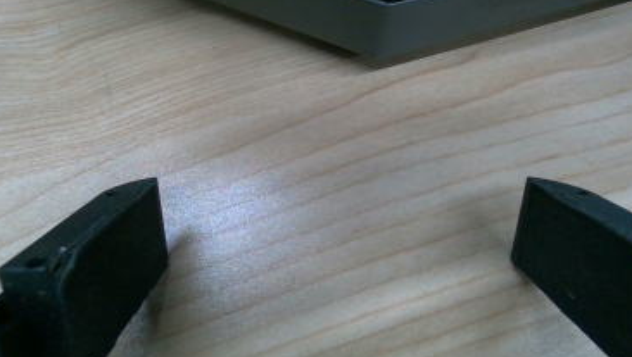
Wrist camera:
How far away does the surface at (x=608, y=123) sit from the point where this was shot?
15.0 cm
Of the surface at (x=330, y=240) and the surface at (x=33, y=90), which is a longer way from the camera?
the surface at (x=33, y=90)
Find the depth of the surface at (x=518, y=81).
16.0 cm
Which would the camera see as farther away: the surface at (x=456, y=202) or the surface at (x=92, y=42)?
the surface at (x=92, y=42)
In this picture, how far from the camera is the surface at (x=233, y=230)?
12.9 cm
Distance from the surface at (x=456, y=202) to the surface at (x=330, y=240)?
4.7 cm
